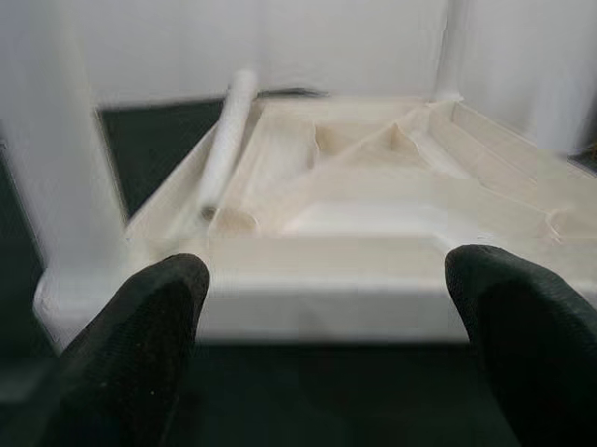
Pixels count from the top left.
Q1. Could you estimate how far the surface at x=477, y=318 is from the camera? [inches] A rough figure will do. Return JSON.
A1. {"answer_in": 3}

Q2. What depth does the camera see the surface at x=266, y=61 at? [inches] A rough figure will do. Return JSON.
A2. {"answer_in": 34}

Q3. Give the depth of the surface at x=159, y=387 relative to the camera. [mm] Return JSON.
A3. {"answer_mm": 69}

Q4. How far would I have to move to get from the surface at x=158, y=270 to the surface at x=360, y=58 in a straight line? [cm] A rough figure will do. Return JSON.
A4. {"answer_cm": 93}

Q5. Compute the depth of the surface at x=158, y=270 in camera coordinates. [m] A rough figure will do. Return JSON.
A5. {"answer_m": 0.08}

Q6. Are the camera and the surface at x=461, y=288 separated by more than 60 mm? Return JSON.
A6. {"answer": true}

